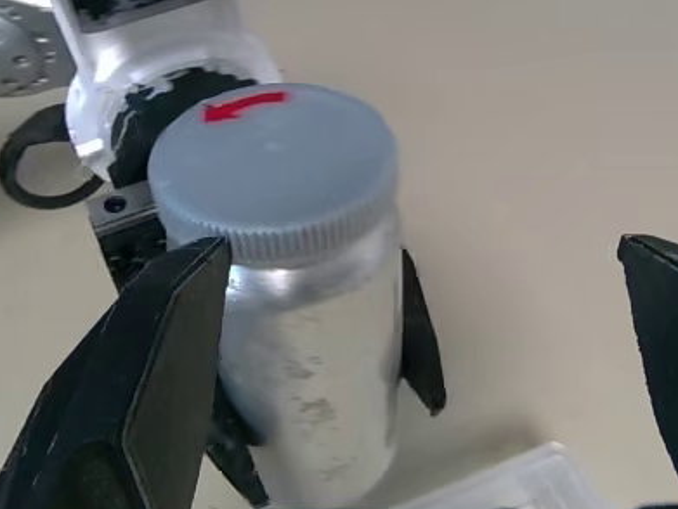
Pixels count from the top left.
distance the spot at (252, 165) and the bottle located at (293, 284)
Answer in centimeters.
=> The distance is about 2.6 centimeters.
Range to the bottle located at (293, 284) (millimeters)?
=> About 141 millimeters from the camera.
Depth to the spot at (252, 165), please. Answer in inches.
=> It's about 5.6 inches away.
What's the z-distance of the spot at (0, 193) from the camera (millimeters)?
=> The depth is 460 millimeters.
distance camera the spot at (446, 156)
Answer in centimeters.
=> It's roughly 48.3 centimeters from the lens.
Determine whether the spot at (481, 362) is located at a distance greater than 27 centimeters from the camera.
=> yes
